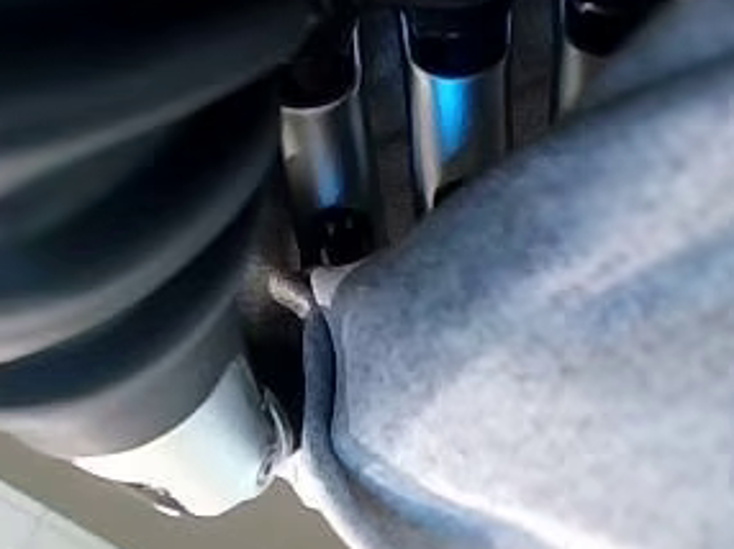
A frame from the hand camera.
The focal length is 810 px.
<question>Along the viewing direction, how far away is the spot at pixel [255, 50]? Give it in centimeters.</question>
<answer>6.2 cm</answer>
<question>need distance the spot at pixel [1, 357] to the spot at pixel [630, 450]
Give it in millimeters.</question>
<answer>61 mm</answer>
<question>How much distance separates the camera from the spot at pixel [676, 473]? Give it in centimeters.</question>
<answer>8.2 cm</answer>
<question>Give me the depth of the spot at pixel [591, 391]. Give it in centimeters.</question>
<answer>8.5 cm</answer>
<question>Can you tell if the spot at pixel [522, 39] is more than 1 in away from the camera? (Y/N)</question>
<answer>Y</answer>
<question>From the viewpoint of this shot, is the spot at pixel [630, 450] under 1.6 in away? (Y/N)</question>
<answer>N</answer>
